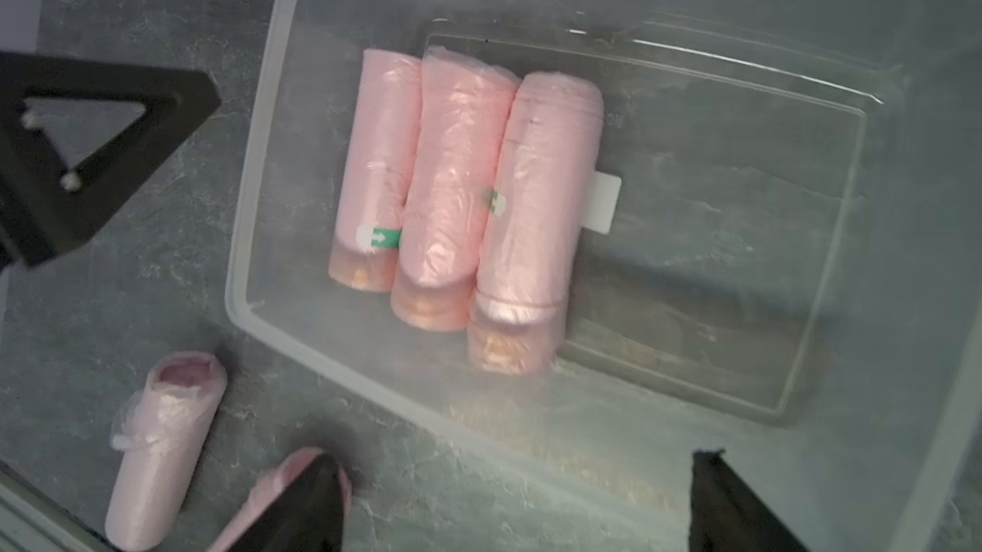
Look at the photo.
Forward gap along the tool axis between gripper tips and the white sticker at (604, 187)?
17.7 centimeters

Estimate the left/right move needed to align the gripper with the white sticker at (604, 187).
right by 5.0 centimeters

To point the jaws dead-on at the roll at (547, 158), how much should they move horizontally and vertically in the end effector's frame?
right by 1.6 centimeters, up by 1.3 centimeters

How far in the gripper's pointing direction does the roll at (547, 158) lie beyond the fingertips?
14.3 centimeters

